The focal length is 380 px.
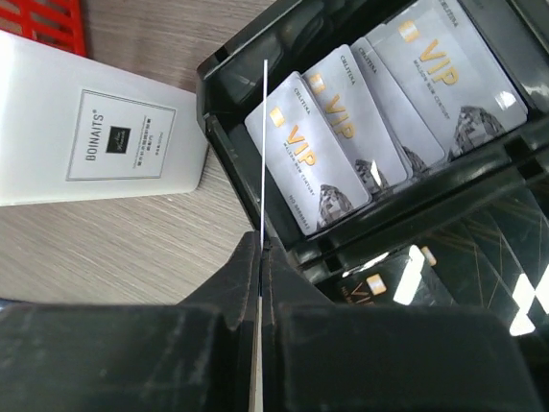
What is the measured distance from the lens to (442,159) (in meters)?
0.209

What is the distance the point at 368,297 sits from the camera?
0.781ft

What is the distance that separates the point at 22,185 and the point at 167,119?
0.096 metres

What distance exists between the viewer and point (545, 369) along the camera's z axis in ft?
0.650

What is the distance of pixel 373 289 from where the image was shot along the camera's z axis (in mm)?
236

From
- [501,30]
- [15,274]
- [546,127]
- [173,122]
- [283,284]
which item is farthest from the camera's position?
[15,274]

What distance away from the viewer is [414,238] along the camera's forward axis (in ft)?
0.537

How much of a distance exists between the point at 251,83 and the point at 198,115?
0.145ft

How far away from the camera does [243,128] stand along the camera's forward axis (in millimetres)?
253

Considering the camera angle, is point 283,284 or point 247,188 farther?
point 247,188

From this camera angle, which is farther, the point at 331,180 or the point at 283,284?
the point at 331,180

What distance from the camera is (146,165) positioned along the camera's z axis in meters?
0.233

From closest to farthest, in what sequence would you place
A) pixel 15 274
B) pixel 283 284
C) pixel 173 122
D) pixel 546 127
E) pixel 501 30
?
pixel 283 284, pixel 546 127, pixel 501 30, pixel 173 122, pixel 15 274

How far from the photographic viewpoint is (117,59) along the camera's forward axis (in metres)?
0.325

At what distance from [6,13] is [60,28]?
49mm

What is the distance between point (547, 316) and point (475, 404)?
0.216m

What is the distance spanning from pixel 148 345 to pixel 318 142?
0.667ft

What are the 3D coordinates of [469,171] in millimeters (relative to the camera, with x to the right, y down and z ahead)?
(80, -14, 154)

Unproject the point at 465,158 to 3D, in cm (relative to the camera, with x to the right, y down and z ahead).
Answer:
(8.0, -2.0, 15.6)

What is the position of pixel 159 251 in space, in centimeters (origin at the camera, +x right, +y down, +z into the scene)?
(-9.8, 3.8, 32.0)

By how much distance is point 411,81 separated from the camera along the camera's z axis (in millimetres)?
212

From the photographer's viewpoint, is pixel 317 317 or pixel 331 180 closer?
pixel 317 317

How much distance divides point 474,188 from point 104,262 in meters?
0.315
